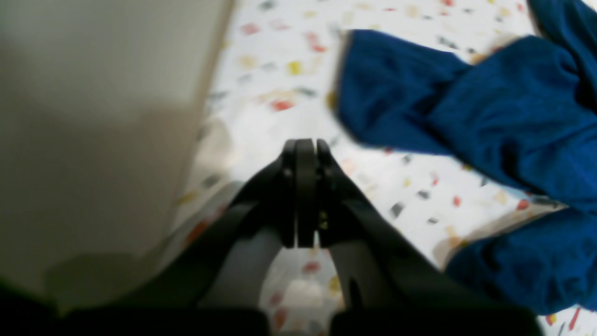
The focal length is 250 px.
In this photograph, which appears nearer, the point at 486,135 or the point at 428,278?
the point at 428,278

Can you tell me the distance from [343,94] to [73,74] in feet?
0.615

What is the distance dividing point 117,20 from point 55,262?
167mm

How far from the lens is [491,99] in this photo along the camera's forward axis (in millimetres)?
195

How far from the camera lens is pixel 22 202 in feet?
0.514

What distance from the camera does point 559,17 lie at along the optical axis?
0.219 meters

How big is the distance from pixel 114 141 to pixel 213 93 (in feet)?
0.243

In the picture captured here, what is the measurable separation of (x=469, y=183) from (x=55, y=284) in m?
0.292

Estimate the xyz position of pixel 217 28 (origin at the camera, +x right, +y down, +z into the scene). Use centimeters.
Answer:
(-6.3, -10.4, 18.5)

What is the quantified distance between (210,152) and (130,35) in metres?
0.106

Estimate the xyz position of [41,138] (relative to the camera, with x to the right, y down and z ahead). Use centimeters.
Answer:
(-17.1, -2.1, 16.3)

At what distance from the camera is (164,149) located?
0.171 metres

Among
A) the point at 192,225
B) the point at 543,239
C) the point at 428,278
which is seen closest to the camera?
the point at 428,278

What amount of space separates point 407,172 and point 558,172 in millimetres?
113

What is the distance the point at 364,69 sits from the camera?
0.193 metres

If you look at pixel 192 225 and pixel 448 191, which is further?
pixel 448 191

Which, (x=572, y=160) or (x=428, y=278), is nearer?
(x=428, y=278)

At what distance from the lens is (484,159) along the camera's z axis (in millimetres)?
189

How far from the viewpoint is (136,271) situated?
0.159 m

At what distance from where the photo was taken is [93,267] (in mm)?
157

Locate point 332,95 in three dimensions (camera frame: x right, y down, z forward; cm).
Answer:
(2.2, -5.7, 19.1)

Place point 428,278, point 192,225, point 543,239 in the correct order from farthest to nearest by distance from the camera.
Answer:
point 543,239
point 192,225
point 428,278
